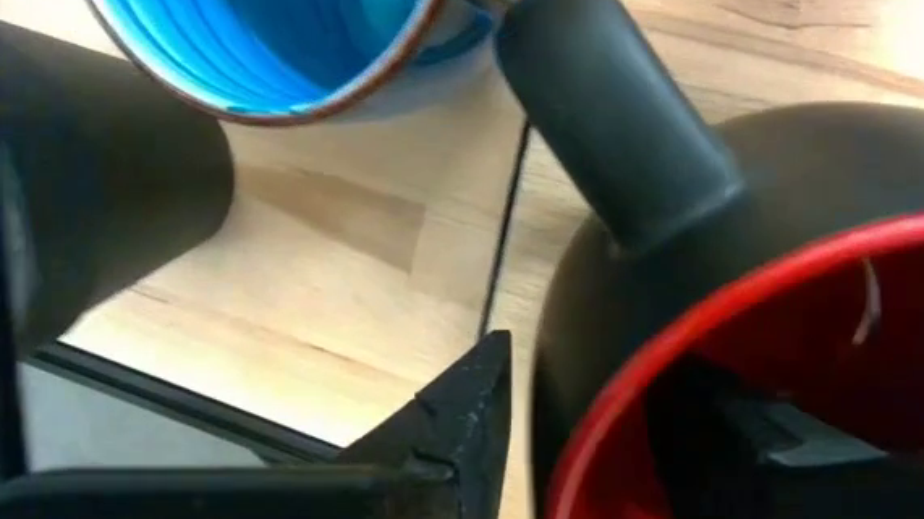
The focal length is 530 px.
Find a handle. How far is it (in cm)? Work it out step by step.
Location: (641, 152)
Opposite edges: (553, 149), (665, 69)
Span in the image = sqrt((665 - 553)^2 + (149 - 69)^2) = 138 px
Real span ≈ 1.8 cm
Depth = focal length * real span / span in the image = 530 * 1.8 / 138 = 6.9 cm
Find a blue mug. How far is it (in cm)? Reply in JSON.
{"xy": [264, 44], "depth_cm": 14.3}
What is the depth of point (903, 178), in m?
0.062
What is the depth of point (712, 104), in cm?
18.7
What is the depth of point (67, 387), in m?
0.288
